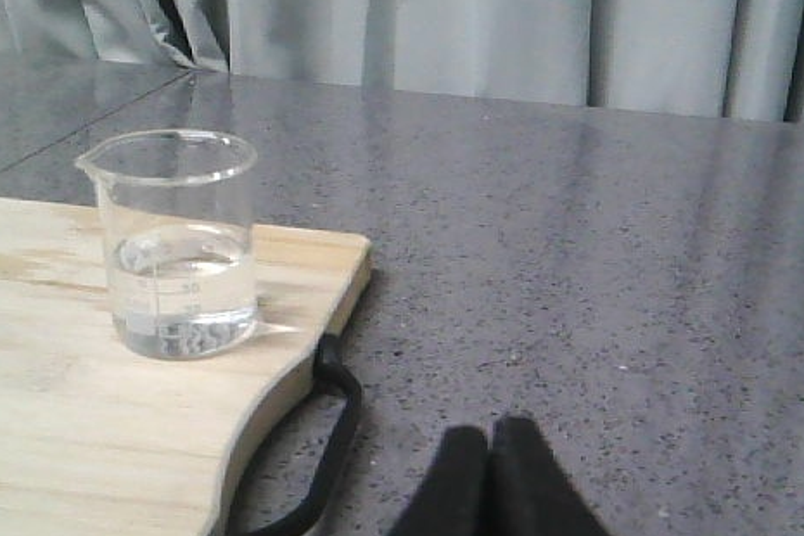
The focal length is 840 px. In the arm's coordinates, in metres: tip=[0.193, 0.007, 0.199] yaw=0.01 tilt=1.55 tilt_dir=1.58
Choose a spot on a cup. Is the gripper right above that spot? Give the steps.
Cup: at (172, 184)
Where the gripper would land: below the picture
Gap right in the picture ≈ -0.091 m
Gap up in the picture ≈ 0.136 m
Picture right, in the arm's axes = (cos(yaw), sin(yaw)) = (cos(0.01), sin(0.01)) = (1.000, 0.010)
Picture up, in the arm's axes = (-sin(yaw), cos(yaw)) = (-0.010, 1.000)
Move = gap right × picture right + gap up × picture up = -0.091 × (1.000, 0.010) + 0.136 × (-0.010, 1.000) = (-0.092, 0.135) m
Target = tip + move = (0.193, 0.007) + (-0.092, 0.135) = (0.101, 0.142) m
Length of the move = √((-0.092)² + 0.135²) = 0.163 m
Lined up (within 0.02 m)? 0.163 ≥ 0.02, so no
